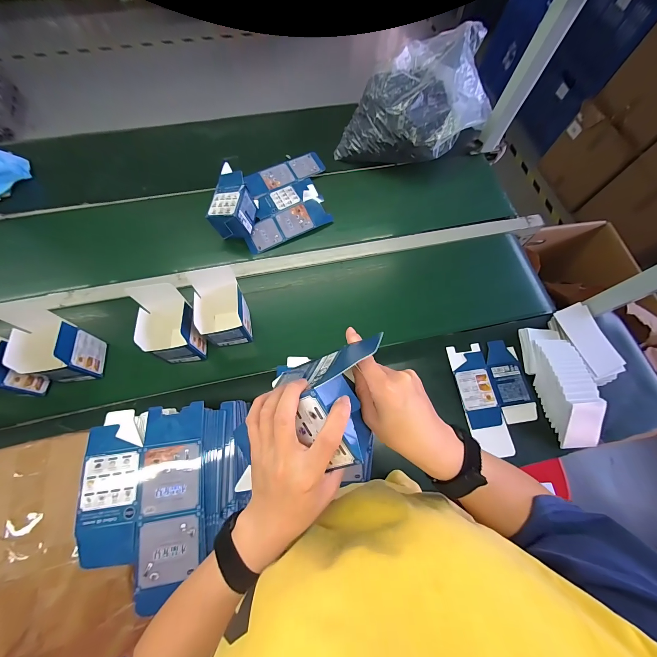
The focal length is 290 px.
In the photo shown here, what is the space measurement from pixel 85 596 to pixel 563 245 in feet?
5.446

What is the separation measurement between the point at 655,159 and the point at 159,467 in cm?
198.1

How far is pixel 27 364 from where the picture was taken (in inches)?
20.45

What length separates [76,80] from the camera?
5.763 feet

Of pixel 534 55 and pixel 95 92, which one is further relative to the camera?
pixel 95 92

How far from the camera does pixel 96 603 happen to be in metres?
0.388

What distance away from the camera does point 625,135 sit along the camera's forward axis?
1.236 metres

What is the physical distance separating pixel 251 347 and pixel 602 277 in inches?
51.10

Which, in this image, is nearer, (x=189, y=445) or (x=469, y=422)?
(x=189, y=445)

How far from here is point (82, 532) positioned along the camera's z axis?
36.8cm

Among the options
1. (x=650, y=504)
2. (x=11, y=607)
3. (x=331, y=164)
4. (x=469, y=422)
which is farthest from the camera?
(x=650, y=504)

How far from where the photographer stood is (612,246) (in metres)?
1.008

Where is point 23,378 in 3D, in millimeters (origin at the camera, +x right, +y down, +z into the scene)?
(-572, 93, 534)

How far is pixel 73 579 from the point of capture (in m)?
0.389

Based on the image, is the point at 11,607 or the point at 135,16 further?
the point at 135,16

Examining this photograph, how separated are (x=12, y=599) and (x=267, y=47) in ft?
8.977

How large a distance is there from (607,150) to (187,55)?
8.323ft

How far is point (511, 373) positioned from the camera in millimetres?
628

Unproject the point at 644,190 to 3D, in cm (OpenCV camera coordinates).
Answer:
(137.6, -60.1, 124.3)

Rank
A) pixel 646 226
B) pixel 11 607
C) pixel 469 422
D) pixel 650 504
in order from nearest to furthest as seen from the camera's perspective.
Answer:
1. pixel 11 607
2. pixel 469 422
3. pixel 650 504
4. pixel 646 226

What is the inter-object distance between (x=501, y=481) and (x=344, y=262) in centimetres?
55.8

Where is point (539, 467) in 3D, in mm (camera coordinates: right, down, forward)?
(570, 377, 771)

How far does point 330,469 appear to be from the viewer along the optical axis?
26.2cm
